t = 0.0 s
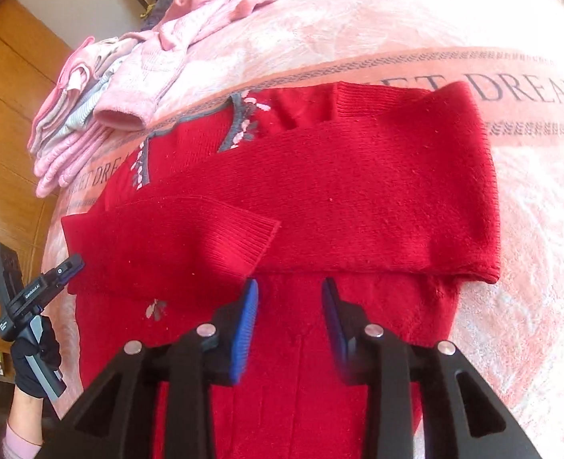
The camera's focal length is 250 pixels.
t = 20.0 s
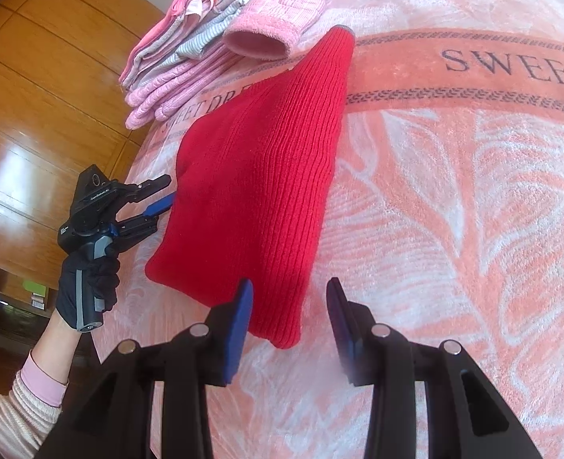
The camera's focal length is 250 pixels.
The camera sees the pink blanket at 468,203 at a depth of 119 millimeters.
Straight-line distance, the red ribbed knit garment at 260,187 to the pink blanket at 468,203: 136 millimeters.
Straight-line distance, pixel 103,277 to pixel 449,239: 344 millimeters.
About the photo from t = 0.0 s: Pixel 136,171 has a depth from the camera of 285 millimeters.
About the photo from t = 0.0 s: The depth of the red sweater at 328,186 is 159 millimeters.
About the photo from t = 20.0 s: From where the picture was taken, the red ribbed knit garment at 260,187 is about 161 millimeters away.
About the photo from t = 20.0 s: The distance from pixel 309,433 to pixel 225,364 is 120 millimeters.
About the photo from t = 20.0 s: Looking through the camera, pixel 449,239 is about 121 millimeters away.
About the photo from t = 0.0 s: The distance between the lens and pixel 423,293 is 121 millimeters.
